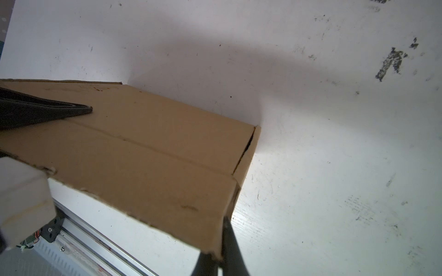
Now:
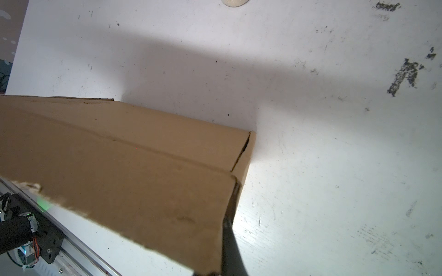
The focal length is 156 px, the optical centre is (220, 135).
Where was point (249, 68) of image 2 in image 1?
[252, 52]
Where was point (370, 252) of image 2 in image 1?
[355, 219]
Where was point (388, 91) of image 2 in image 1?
[376, 76]
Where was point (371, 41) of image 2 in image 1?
[363, 31]
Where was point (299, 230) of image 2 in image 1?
[293, 202]
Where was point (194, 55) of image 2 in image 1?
[198, 39]
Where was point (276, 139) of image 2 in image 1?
[275, 120]
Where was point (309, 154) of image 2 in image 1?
[305, 133]
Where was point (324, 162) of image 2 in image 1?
[318, 141]
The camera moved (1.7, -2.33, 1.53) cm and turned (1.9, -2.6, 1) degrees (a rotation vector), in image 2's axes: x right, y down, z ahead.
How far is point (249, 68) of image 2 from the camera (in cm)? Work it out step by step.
Match in image 1: (252, 52)
Lens distortion: small, but non-square pixels can throw off triangulation
Estimated depth ~ 25.5 cm
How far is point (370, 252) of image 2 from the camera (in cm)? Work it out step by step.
Match in image 1: (355, 219)
Lens distortion: small, but non-square pixels can throw off triangulation
Estimated depth ~ 20.8 cm
